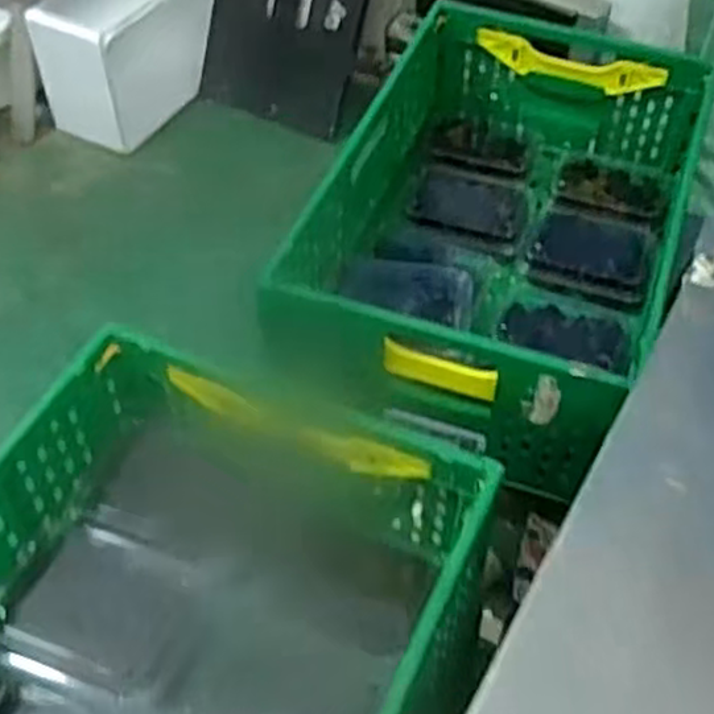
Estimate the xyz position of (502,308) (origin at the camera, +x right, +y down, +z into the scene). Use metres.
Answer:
(0.184, -0.061, 1.175)

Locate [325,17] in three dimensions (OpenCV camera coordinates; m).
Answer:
(-0.074, -0.833, 2.356)

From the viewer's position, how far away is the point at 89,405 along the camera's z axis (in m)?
0.905

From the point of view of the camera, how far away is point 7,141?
2306 mm

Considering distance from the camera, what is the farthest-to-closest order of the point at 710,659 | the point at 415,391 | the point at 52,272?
1. the point at 52,272
2. the point at 415,391
3. the point at 710,659

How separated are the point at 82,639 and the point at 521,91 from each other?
1.007m

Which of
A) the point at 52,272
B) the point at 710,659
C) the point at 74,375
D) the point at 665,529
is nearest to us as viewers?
the point at 710,659

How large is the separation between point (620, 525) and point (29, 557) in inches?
20.58

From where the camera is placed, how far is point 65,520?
2.973ft

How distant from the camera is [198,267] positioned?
6.815 feet

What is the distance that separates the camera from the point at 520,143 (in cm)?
143.5

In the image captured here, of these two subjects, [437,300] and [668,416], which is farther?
[437,300]

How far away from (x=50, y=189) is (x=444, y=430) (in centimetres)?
151.8

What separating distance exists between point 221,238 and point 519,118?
0.911m

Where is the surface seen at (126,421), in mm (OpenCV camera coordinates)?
(-233, 67, 973)

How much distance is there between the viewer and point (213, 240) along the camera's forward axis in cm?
214.1

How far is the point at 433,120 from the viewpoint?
1.412 meters

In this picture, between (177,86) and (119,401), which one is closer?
(119,401)

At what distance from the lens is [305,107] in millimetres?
2451

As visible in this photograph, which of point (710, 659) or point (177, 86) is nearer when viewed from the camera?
point (710, 659)

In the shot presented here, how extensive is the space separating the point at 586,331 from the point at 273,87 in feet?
5.096

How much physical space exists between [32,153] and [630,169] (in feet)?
4.859

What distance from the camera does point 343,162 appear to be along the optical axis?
109.7cm
